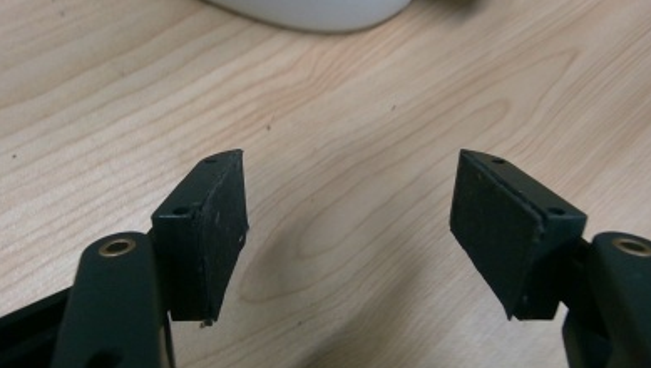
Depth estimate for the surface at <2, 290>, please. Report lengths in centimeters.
10.9
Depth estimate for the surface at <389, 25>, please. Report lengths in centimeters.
16.5
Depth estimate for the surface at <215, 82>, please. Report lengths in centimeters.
14.6
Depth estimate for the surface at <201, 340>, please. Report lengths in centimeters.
10.5
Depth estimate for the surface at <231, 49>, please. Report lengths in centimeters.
15.4
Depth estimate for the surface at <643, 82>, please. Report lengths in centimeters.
15.8
